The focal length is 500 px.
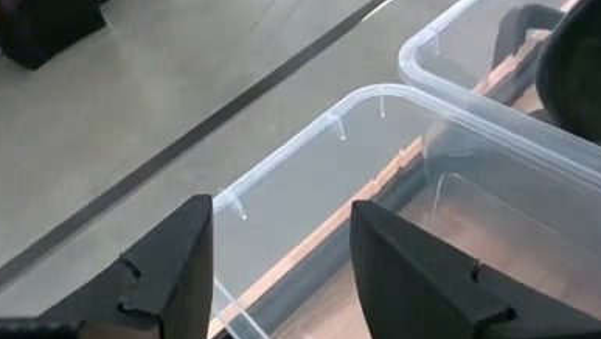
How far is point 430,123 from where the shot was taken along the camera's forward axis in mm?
331

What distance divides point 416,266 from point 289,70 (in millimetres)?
1940

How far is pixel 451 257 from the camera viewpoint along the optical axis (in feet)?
0.268

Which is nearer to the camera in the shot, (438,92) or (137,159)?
(438,92)

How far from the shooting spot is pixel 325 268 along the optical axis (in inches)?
16.44

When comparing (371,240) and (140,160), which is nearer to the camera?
(371,240)

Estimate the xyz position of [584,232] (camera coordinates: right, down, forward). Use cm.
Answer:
(15.3, 3.3, 29.4)

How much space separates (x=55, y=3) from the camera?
2.199 metres

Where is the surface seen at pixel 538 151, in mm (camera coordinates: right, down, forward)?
(128, -11, 290)

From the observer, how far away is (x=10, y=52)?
88.29 inches

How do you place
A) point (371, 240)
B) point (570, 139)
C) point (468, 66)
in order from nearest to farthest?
point (371, 240) < point (570, 139) < point (468, 66)

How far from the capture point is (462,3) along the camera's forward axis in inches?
15.48

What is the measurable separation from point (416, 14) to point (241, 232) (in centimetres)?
198.1

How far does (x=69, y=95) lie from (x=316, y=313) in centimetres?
202.6

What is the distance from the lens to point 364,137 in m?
0.351

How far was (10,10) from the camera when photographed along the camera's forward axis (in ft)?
6.740

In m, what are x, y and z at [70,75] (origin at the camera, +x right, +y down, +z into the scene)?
(-1.065, -0.433, 2.195)

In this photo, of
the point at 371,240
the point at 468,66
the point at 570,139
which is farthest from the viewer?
the point at 468,66

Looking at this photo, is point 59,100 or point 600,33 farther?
point 59,100

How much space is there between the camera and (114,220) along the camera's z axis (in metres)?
1.598

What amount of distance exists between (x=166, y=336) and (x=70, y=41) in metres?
2.617

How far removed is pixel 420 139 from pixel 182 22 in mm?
2211

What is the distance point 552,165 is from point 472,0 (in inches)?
6.67
